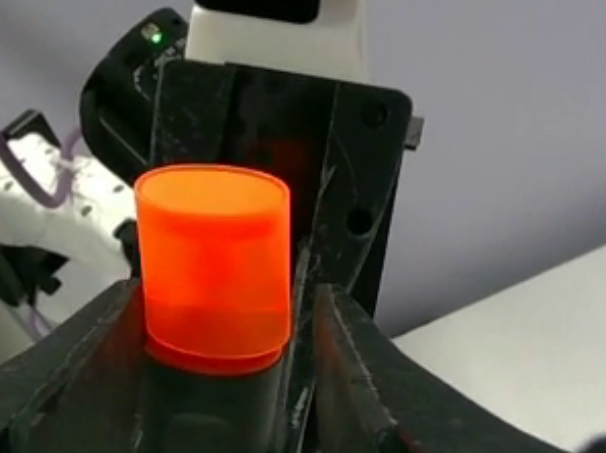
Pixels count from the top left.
Q: The orange cap at 213,223 less wide than 4 centimeters? Answer yes or no.
A: Yes.
Q: Let me know the length of the orange cap at 213,223. Give it in cm. Reply in plain English.
A: It's 3.8 centimeters long.
Q: Give me the range from the camera to the orange cap at 213,223. Give it in cm. Reply in plain English.
A: Somewhere near 13.6 centimeters.
